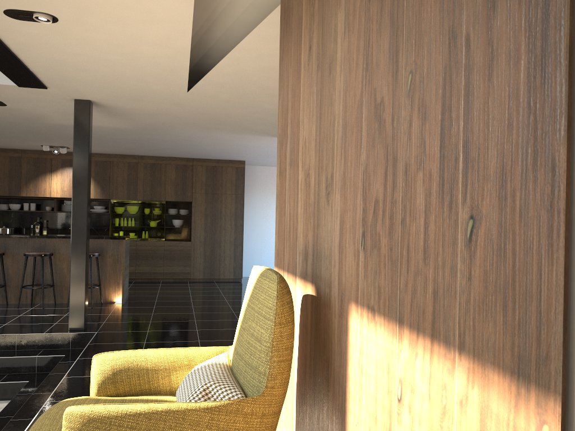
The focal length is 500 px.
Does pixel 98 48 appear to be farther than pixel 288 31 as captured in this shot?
Yes

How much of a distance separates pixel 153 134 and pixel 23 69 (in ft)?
11.2

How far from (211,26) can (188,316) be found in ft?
12.9

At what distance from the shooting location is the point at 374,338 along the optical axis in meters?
1.52

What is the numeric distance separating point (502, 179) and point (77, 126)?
226 inches

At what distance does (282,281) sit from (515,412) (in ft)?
3.63

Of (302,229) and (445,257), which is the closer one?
(445,257)

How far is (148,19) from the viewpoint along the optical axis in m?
3.46

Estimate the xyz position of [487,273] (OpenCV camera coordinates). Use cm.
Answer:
(39, 10, 98)

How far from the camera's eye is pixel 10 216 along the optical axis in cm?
1083

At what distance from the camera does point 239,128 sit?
7348 mm

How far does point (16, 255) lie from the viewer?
24.6 feet

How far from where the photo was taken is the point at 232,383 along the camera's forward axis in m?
1.95

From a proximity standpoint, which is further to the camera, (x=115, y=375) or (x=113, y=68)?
(x=113, y=68)

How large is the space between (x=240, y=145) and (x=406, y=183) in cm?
779

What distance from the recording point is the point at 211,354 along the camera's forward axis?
2429 millimetres

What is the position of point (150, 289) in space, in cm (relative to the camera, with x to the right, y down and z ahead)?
(-260, 127, 943)

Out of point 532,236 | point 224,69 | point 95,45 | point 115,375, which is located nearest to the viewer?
point 532,236

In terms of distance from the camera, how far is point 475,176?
1.02 m

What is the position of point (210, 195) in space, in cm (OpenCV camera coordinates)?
(-169, -59, 1097)

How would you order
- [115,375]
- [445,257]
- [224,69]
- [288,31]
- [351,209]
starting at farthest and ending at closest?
[224,69], [288,31], [115,375], [351,209], [445,257]

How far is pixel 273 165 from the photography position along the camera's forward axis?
11.9m

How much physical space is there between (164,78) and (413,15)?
3.99m
